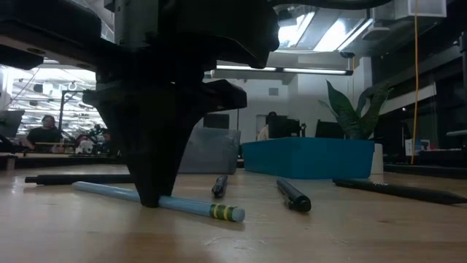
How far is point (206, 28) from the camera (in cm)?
12.3
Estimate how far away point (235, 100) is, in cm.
20.7
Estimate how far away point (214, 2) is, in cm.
12.1
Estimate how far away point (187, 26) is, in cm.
12.8
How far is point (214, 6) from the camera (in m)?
0.121
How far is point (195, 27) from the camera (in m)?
0.126
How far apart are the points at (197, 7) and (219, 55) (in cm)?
4.0
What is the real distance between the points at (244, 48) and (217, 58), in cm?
5.5
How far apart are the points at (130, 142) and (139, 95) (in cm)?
3.8
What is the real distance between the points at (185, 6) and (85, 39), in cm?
5.8
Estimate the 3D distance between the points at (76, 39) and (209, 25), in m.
0.060
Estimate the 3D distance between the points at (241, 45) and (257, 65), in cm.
3.9
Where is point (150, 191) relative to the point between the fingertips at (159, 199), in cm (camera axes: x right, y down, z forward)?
-0.4, -0.7, -0.6
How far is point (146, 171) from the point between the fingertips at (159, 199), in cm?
2.3
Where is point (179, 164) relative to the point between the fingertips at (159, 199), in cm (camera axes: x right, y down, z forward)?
1.2, -2.3, 0.7
